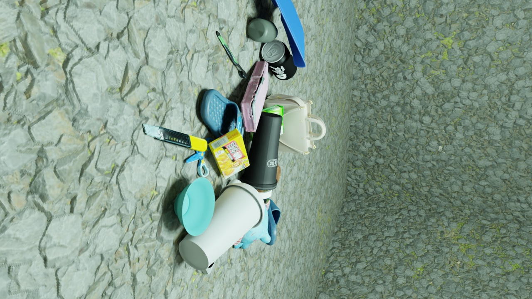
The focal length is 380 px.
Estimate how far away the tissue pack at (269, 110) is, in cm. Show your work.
Opposite edges: (282, 106), (250, 139)
Actual size parallel to the image plane ≈ 13.9 cm
Apparent size = √((282 - 250)² + (139 - 106)²) = 46 px
Depth = focal length × actual size / apparent size = 380 × 13.9 / 46 = 114.8 cm
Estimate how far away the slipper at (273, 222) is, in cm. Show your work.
Opposite edges: (273, 200), (271, 245)
Actual size parallel to the image plane ≈ 14.8 cm
Apparent size = √((273 - 271)² + (245 - 200)²) = 45 px
Depth = focal length × actual size / apparent size = 380 × 14.8 / 45 = 125.0 cm
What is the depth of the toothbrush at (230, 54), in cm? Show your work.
Opposite edges: (215, 32), (245, 78)
Actual size parallel to the image plane ≈ 13.4 cm
Apparent size = √((245 - 215)² + (78 - 32)²) = 55 px
Depth = focal length × actual size / apparent size = 380 × 13.4 / 55 = 92.6 cm
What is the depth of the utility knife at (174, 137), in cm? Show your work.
Opposite edges: (143, 128), (207, 147)
Actual size parallel to the image plane ≈ 13.1 cm
Apparent size = √((207 - 143)² + (147 - 128)²) = 67 px
Depth = focal length × actual size / apparent size = 380 × 13.1 / 67 = 74.3 cm
